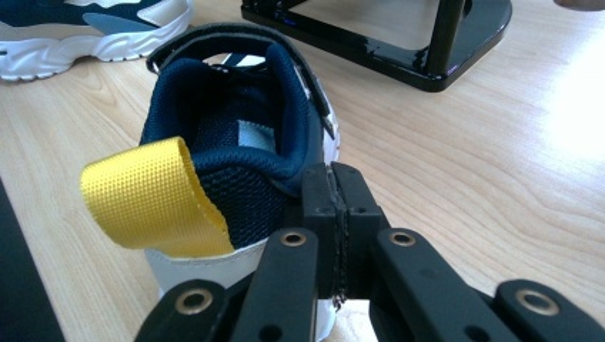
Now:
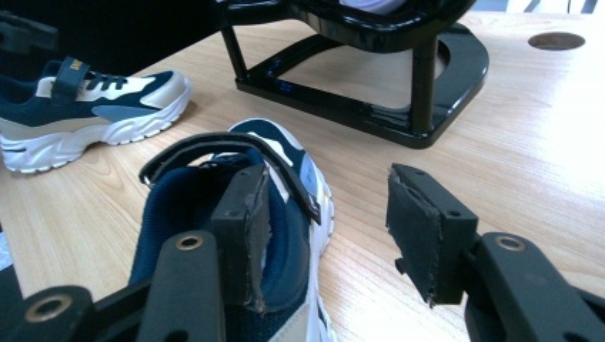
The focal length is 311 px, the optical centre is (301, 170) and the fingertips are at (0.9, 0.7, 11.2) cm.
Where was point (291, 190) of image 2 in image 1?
[311, 92]
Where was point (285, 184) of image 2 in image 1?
[304, 87]
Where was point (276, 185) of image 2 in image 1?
[299, 81]
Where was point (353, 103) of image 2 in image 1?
[366, 40]
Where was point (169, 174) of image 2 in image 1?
[181, 61]
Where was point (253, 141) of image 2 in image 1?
[275, 37]
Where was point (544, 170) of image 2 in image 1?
[552, 122]
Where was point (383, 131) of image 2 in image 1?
[395, 71]
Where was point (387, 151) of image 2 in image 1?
[397, 91]
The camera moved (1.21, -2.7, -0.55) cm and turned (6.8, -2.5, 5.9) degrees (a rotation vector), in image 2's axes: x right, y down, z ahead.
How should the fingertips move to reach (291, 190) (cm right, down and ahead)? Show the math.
In image 1: (311, 92)
Lens distortion: small
Corrected for the turn = (311, 92) rotated by (-6.8, 2.5, -5.9) degrees = (318, 129)
Disparity in y = 129 - 190 = -61 px
Pixels from centre = 129 - 170 = -41 px
Depth = (focal length * move down - pixels from centre * move ahead) / disparity = (311 * (-2.7) - (-41) * (-0.55)) / (-61) = (-839.7 - 22.55) / (-61) = -862.25 / (-61) = 14.1 cm
Right of the camera = (x - centre x) * depth / focal length = (291 - 301) * 14.1 / 311 = -0.5 cm
Down from the camera = (y - centre y) * depth / focal length = (190 - 170) * 14.1 / 311 = 0.9 cm
Offset = (right, down, depth) - fingertips = (-0.5, 0.9, 14.1) - (0.9, 0.7, 11.2) = (-1.4, 0.2, 2.9) cm
Between the fingers? no
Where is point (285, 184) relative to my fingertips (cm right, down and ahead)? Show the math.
In image 1: (304, 87)
Lens distortion: small
Corrected for the turn = (304, 87) rotated by (-6.8, 2.5, -5.9) degrees = (311, 125)
Disparity in y = 125 - 184 = -59 px
Pixels from centre = 125 - 170 = -45 px
Depth = (focal length * move down - pixels from centre * move ahead) / disparity = (311 * (-2.7) - (-45) * (-0.55)) / (-59) = (-839.7 - 24.75) / (-59) = -864.45 / (-59) = 14.7 cm
Right of the camera = (x - centre x) * depth / focal length = (285 - 301) * 14.7 / 311 = -0.8 cm
Down from the camera = (y - centre y) * depth / focal length = (184 - 170) * 14.7 / 311 = 0.7 cm
Offset = (right, down, depth) - fingertips = (-0.8, 0.7, 14.7) - (0.9, 0.7, 11.2) = (-1.7, 0.0, 3.5) cm
Between the fingers? no
